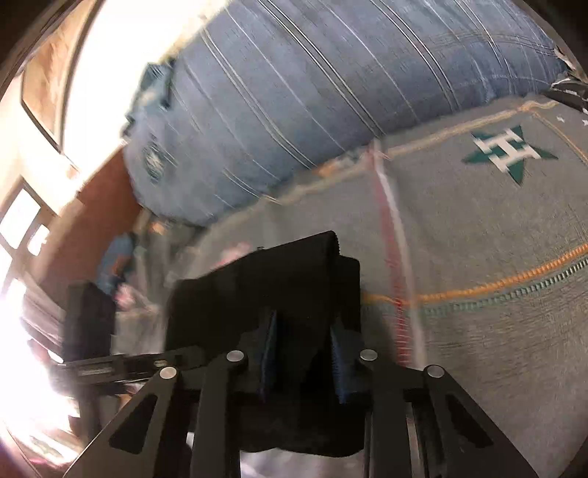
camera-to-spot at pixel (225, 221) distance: 52 centimeters
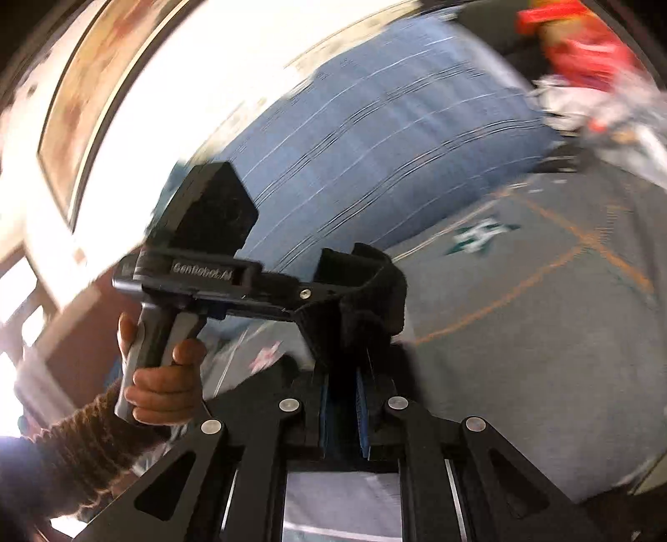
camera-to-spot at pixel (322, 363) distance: 10 centimeters
